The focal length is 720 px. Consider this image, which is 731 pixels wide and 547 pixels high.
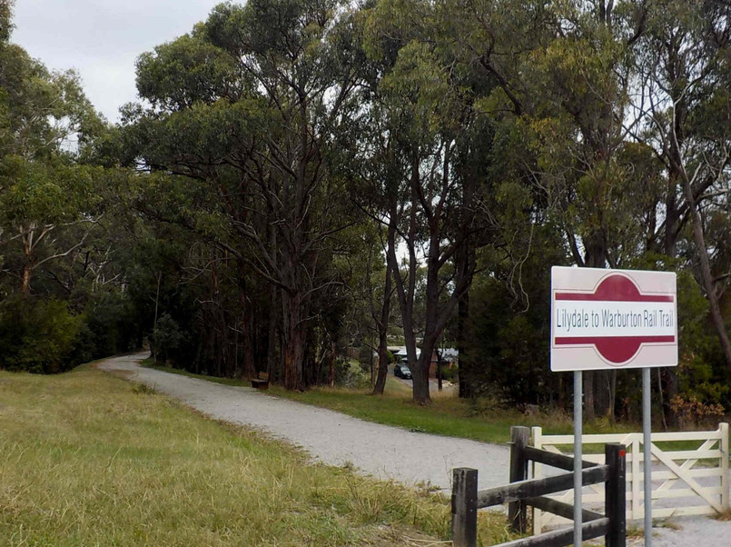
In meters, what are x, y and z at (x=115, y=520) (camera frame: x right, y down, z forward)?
(-1.90, 1.88, 5.43)

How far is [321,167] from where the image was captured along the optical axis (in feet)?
79.7

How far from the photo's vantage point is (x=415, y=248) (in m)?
24.4

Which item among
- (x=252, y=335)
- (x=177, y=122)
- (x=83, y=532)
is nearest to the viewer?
(x=83, y=532)

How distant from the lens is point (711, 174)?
18.7 m

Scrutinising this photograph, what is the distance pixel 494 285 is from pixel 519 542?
21.6 metres

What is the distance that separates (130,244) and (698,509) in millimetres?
33703

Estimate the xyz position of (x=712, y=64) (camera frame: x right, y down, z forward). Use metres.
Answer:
(8.04, -4.86, 17.19)

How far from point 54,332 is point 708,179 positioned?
101 feet

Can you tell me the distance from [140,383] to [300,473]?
1620 cm

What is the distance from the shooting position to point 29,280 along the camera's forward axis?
131 feet

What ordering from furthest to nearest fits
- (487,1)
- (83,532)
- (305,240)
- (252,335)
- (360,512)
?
(252,335)
(305,240)
(487,1)
(360,512)
(83,532)

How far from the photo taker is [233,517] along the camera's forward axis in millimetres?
5760

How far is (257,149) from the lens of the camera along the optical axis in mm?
23713

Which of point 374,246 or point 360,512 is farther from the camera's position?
point 374,246

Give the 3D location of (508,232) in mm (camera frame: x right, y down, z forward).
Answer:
(3548, -1033, 18241)

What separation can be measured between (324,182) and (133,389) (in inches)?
388

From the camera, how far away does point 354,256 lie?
3006 cm

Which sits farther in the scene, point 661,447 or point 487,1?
point 487,1

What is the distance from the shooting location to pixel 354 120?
73.0 ft

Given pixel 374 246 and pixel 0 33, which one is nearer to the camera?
pixel 0 33

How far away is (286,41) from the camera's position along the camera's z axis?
22.7 m

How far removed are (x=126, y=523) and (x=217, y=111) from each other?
17.4 metres
